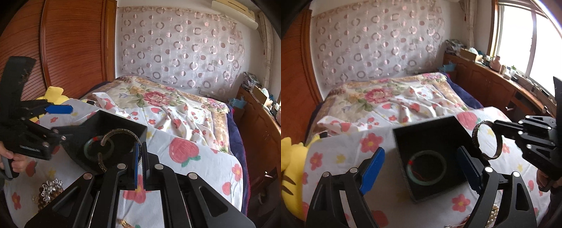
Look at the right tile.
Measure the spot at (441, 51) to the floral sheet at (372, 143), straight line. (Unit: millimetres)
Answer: 2162
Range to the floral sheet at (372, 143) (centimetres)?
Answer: 22.1
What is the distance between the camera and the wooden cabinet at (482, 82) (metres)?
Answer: 1.277
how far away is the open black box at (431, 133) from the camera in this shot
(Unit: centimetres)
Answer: 21.5
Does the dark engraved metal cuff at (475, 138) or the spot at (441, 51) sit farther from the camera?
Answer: spot at (441, 51)
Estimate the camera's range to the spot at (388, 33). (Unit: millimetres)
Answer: 1264
